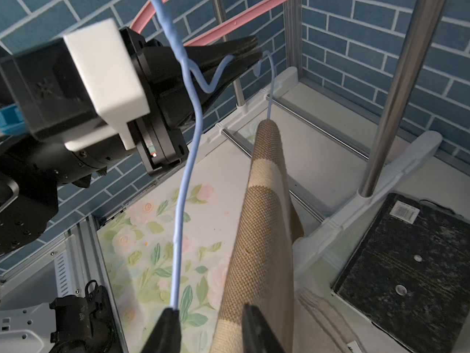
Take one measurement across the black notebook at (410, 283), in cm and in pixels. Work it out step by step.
True size ≈ 22.5 cm
Opposite edges: (385, 331), (449, 211)
Size in pixels = sqrt((449 - 385)^2 + (331 - 211)^2) = 136 px
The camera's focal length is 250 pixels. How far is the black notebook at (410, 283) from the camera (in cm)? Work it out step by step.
Depth = focal length * true size / size in pixels = 250 * 22.5 / 136 = 41.4 cm
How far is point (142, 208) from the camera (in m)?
0.658
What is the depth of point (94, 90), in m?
0.123
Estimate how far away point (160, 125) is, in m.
0.169
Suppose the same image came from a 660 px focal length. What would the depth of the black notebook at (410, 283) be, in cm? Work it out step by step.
Depth = focal length * true size / size in pixels = 660 * 22.5 / 136 = 109.2 cm
